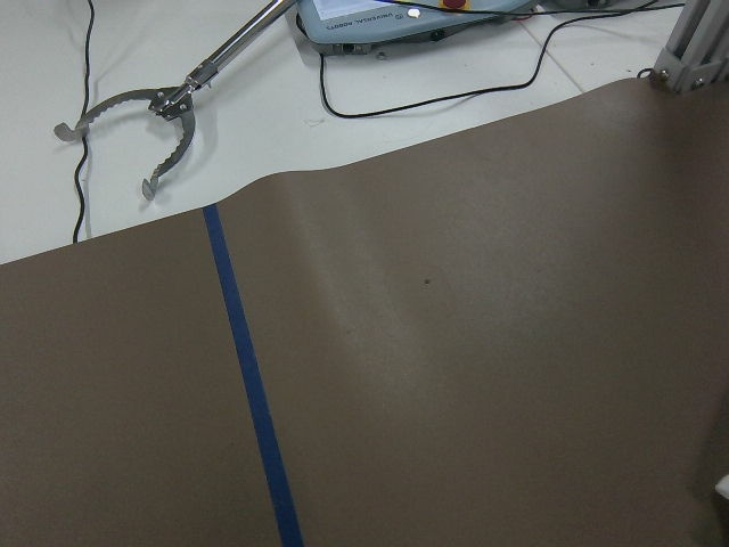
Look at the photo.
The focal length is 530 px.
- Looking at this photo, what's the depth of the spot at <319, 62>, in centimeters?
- 63.2 centimeters
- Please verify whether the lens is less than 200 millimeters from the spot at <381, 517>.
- no
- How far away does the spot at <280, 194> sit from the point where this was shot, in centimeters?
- 38.3 centimeters
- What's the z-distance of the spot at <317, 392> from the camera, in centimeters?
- 30.3 centimeters
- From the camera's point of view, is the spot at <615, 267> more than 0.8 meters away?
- no
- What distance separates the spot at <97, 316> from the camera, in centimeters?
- 33.8 centimeters
